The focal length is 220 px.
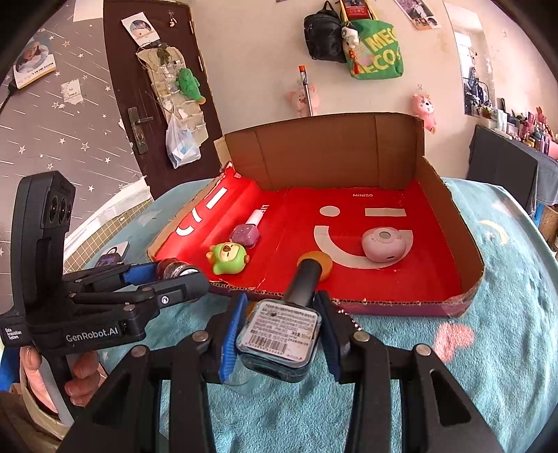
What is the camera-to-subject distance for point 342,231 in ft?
0.916

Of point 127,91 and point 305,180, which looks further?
point 127,91

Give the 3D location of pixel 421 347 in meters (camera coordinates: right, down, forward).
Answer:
(0.056, 0.042, 0.063)

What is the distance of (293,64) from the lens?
974 millimetres

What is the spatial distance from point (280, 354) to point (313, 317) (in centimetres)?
2.4

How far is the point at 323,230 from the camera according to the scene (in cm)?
28.7

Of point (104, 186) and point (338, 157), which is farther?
point (104, 186)

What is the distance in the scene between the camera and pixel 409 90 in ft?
2.818

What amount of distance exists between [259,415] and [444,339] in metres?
0.172

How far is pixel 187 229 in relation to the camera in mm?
308

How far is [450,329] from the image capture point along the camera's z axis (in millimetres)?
139

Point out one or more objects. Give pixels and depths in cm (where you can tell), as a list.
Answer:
- dark nail polish bottle (279,335): 8.7 cm
- green tote bag (378,52)

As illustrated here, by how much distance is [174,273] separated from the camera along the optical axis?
148mm

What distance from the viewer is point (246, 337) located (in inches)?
3.39

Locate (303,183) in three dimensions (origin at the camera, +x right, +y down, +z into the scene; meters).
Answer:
(0.045, -0.111, 0.392)

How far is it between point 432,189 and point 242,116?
1.440 meters

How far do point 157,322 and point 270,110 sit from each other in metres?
1.414

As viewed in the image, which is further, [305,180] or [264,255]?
[305,180]
